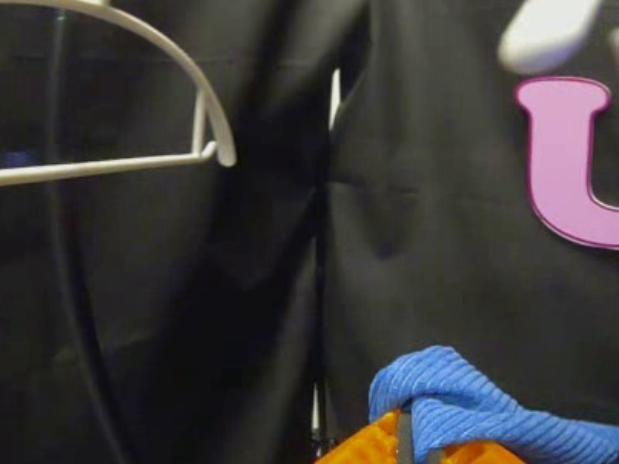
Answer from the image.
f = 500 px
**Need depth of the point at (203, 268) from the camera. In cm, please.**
roughly 64.7 centimeters

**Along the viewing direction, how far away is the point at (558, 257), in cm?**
roughly 63.4 centimeters

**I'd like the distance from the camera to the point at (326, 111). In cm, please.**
roughly 80.2 centimeters

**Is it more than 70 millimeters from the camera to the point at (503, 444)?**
yep

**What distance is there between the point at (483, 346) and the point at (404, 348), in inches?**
roughly 5.6 inches

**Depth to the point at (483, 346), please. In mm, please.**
roughly 722 millimeters

